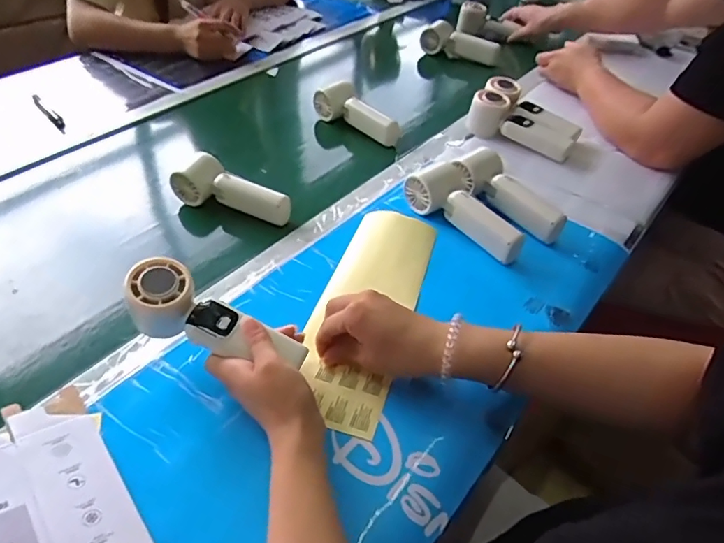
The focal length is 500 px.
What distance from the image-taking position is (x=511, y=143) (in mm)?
795

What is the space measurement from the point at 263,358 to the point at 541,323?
30.7 cm

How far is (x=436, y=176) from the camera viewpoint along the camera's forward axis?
62.3 centimetres

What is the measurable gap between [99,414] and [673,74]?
1.344 m

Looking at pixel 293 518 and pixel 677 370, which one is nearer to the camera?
pixel 293 518

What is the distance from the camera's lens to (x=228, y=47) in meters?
1.027

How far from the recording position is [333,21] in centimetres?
128.8

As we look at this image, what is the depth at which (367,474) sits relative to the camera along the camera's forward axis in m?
0.395

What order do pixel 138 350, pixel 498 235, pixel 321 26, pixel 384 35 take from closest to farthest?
pixel 138 350, pixel 498 235, pixel 321 26, pixel 384 35

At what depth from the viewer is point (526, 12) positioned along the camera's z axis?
3.845ft

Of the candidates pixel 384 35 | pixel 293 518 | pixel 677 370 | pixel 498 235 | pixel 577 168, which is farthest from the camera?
pixel 384 35

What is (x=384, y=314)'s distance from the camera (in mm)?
425

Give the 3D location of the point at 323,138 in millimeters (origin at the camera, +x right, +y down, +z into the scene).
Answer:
(-70, -234, 878)

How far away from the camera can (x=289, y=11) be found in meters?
1.216

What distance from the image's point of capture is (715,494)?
268mm

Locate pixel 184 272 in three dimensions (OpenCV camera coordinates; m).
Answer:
(-0.154, 0.002, 0.422)

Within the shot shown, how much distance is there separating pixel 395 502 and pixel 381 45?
142.9 centimetres

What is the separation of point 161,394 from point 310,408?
15.8cm

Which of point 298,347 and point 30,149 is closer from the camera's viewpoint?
point 298,347

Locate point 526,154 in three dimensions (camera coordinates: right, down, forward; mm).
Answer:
(251, -177, 779)

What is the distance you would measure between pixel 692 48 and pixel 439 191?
36.50 inches

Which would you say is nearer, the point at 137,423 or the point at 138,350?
the point at 137,423

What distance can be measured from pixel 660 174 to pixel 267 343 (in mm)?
666
